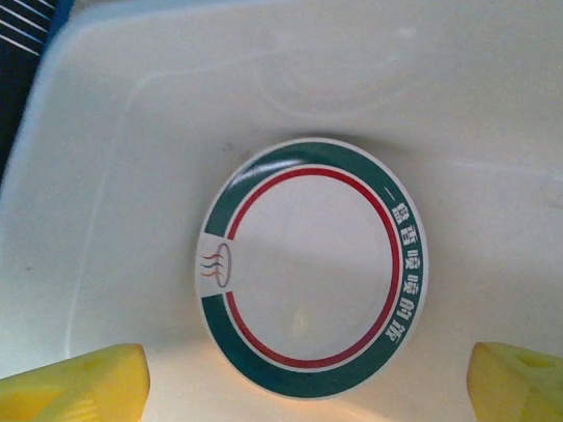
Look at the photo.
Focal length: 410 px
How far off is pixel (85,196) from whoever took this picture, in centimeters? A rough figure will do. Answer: 26 centimeters
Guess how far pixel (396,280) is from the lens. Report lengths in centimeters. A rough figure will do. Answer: 26 centimeters
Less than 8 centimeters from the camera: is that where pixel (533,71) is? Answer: No
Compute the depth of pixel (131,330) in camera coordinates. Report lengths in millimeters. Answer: 292 millimeters
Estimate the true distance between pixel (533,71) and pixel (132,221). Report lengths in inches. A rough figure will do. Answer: 10 inches
